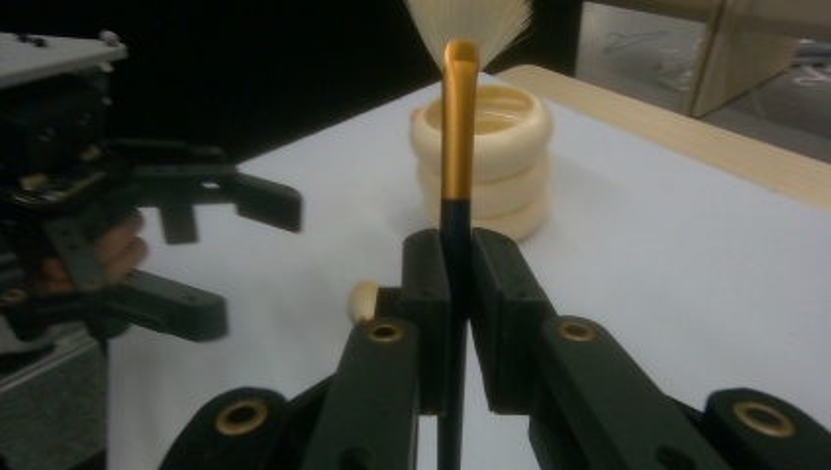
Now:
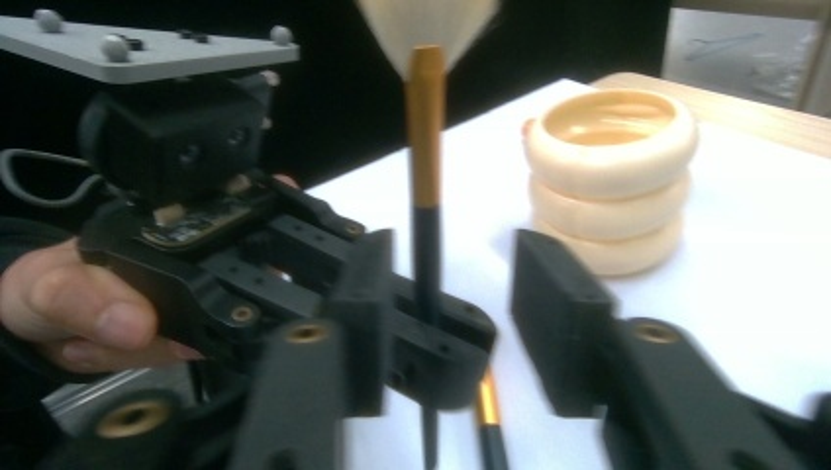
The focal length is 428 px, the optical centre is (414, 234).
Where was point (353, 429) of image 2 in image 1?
hidden
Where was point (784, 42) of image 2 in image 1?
[684, 41]
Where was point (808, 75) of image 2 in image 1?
[699, 73]
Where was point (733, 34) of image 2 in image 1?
[644, 30]
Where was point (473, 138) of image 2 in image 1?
[386, 122]
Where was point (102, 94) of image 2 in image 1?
out of view
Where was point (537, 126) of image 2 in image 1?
[425, 114]
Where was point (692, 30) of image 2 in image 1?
[610, 24]
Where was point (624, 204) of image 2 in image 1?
[493, 185]
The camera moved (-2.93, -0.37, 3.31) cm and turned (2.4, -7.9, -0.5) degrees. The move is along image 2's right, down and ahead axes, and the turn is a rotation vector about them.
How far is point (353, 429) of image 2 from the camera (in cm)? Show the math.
Same point in image 1: hidden, so can't triangulate
Depth ≈ 25.1 cm
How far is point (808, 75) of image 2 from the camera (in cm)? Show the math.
Same point in image 1: (699, 73)
Lens distortion: small
Corrected for the turn = (699, 73) rotated by (-2.4, 7.9, 0.5) degrees = (789, 80)
Parallax in x = 789 - 808 = -19 px
Pixels from centre = 789 - 414 = 375 px
Depth = (focal length × move right - pixels from centre × move ahead) / parallax = (428 × (-2.93) - 375 × 3.31) / (-19) = (-1254.04 - 1241.25) / (-19) = -2495.29 / (-19) = 131.3 cm
